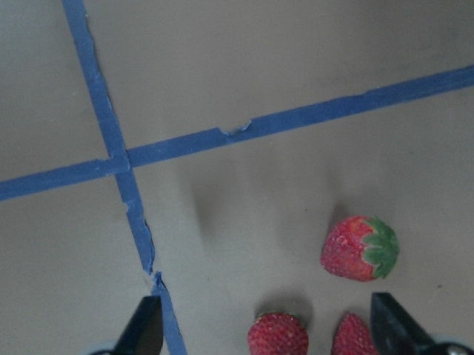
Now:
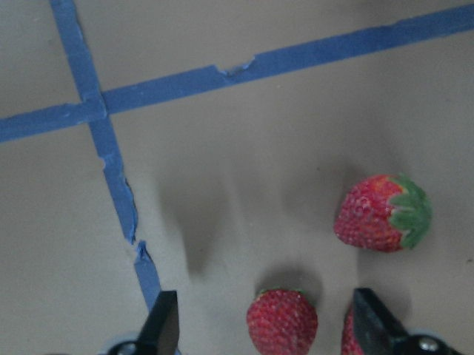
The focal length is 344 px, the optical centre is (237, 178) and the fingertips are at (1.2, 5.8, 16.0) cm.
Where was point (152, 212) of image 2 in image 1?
[167, 248]
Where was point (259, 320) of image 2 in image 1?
[258, 340]
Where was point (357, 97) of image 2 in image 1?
[336, 152]
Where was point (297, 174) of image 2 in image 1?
[288, 214]
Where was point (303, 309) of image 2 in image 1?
[295, 330]
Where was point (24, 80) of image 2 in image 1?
[63, 141]
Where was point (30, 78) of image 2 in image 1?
[68, 140]
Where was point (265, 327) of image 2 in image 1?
[263, 346]
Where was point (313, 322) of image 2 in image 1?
[304, 342]
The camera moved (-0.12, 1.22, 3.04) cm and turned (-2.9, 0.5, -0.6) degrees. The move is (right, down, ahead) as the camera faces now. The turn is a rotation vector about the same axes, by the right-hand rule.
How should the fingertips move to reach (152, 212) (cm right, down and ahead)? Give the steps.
Same point in image 1: (167, 248)
Lens distortion: small
With the camera's turn undone = (167, 248) rotated by (2.9, -0.5, 0.6) degrees = (164, 229)
Parallax in y = 229 - 212 = 17 px
Pixels from centre = 229 - 178 = 51 px
Depth = (focal length × move down - pixels from centre × move ahead) / parallax = (344 × 1.22 - 51 × 3.04) / 17 = (419.68 - 155.04) / 17 = 264.64 / 17 = 15.6 cm
Right of the camera = (x - centre x) × depth / focal length = (152 - 237) × 15.6 / 344 = -3.9 cm
Down from the camera = (y - centre y) × depth / focal length = (212 - 178) × 15.6 / 344 = 1.5 cm
From the fingertips = (right, down, depth) - fingertips = (-3.9, 1.5, 15.6) - (1.2, 5.8, 16.0) = (-5.1, -4.3, -0.4) cm
If I closed now, would that point be between the fingertips? no
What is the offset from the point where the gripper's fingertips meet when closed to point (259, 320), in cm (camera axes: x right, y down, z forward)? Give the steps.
Same point in image 1: (258, 340)
Lens distortion: small
With the camera's turn undone = (258, 340) rotated by (2.9, -0.5, 0.6) degrees = (253, 319)
Parallax in x = 253 - 259 = -6 px, too small to triangulate
Estimated depth ≈ 14.6 cm
Right of the camera = (x - centre x) × depth / focal length = (259 - 237) × 14.6 / 344 = 0.9 cm
Down from the camera = (y - centre y) × depth / focal length = (320 - 178) × 14.6 / 344 = 6.0 cm
From the fingertips = (right, down, depth) - fingertips = (0.9, 6.0, 14.6) - (1.2, 5.8, 16.0) = (-0.3, 0.2, -1.4) cm
If I closed now, would that point be between the fingertips? yes
